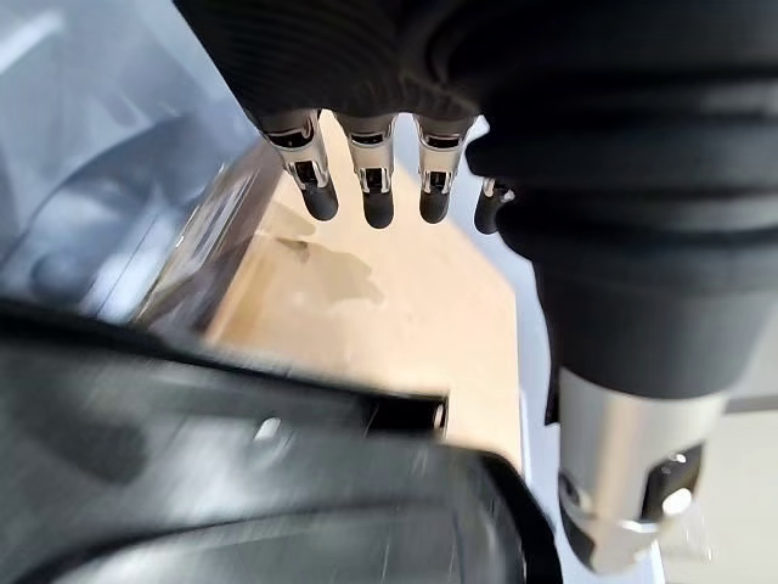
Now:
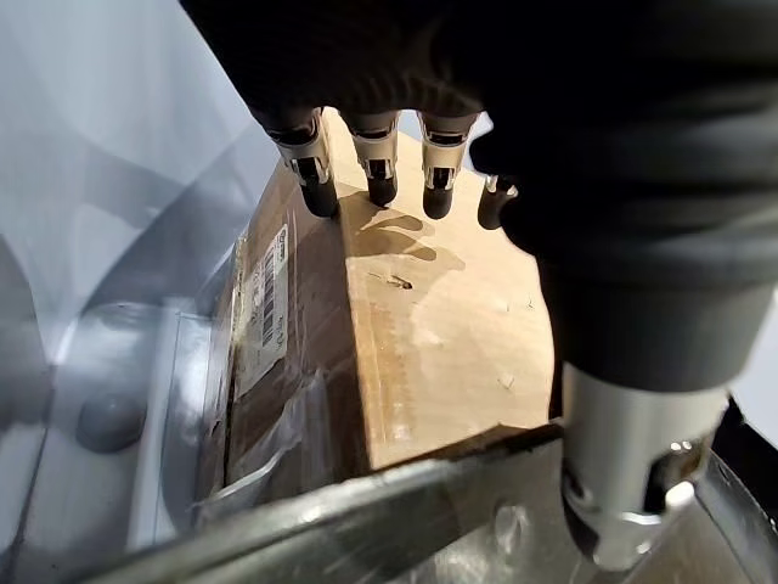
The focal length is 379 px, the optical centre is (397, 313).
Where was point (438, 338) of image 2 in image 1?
[301, 306]
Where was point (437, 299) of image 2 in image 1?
[321, 286]
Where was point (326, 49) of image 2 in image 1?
on the gripper
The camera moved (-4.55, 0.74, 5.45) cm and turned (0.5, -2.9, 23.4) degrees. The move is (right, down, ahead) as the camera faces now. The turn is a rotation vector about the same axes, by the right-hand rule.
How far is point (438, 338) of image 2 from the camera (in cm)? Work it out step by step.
Same point in image 1: (301, 306)
Lens distortion: small
Without the rotation = (301, 306) rotated by (-0.5, 2.9, -23.4) degrees = (326, 344)
Disparity in x = 326 - 438 = -112 px
Pixels from centre = 326 - 397 = -71 px
Depth = (focal length * move right - pixels from centre * move ahead) / disparity = (379 * (-4.55) - (-71) * 5.45) / (-112) = (-1724.45 - (-386.95)) / (-112) = -1337.5 / (-112) = 11.9 cm
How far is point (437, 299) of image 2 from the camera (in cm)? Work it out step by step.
Same point in image 1: (321, 286)
Lens distortion: small
Without the rotation = (321, 286) rotated by (-0.5, 2.9, -23.4) degrees = (337, 318)
Disparity in x = 337 - 437 = -100 px
Pixels from centre = 337 - 397 = -60 px
Depth = (focal length * move right - pixels from centre * move ahead) / disparity = (379 * (-4.55) - (-60) * 5.45) / (-100) = (-1724.45 - (-327)) / (-100) = -1397.45 / (-100) = 14.0 cm
